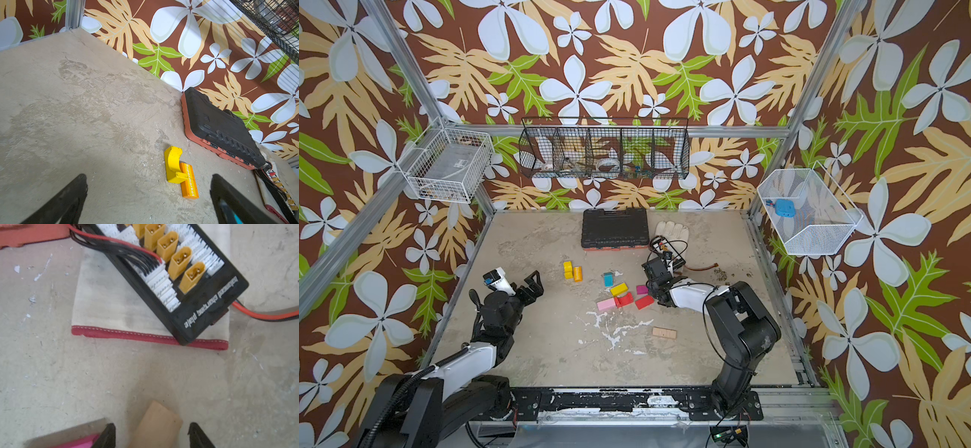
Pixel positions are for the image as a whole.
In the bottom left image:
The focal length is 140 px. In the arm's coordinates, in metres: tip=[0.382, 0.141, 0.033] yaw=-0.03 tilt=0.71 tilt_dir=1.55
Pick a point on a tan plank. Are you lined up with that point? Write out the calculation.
Tan plank: pixel (155, 435)
Where the gripper would land if it went straight down: (149, 429)
Error right in the image: about 0.003 m
Error up in the image: about -0.004 m
Image right, in the arm's axes = (cos(yaw), sin(yaw)) = (cos(-0.03), sin(-0.03)) = (1.000, -0.030)
Image up, in the arm's axes = (-sin(yaw), cos(yaw)) = (0.030, 1.000)
Move = error right * image right + error up * image up = 0.003 * (1.000, -0.030) + (-0.004) * (0.030, 1.000) = (0.003, -0.004) m
Goal = tip + move = (0.382, 0.141) + (0.003, -0.004) = (0.385, 0.137) m
Distance to move = sqrt(0.003^2 + (-0.004)^2) = 0.005 m
Lined up (within 0.02 m)? 0.005 < 0.02, so yes
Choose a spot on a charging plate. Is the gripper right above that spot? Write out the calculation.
Charging plate: pixel (212, 308)
Where the gripper would land if it went straight down: (149, 429)
Error right in the image: about 0.047 m
Error up in the image: about 0.079 m
Image right, in the arm's axes = (cos(yaw), sin(yaw)) = (cos(-0.03), sin(-0.03)) = (1.000, -0.030)
Image up, in the arm's axes = (-sin(yaw), cos(yaw)) = (0.030, 1.000)
Move = error right * image right + error up * image up = 0.047 * (1.000, -0.030) + 0.079 * (0.030, 1.000) = (0.049, 0.078) m
Goal = tip + move = (0.382, 0.141) + (0.049, 0.078) = (0.431, 0.219) m
Distance to move = sqrt(0.049^2 + 0.078^2) = 0.092 m
Lined up (within 0.02 m)? 0.092 >= 0.02, so no
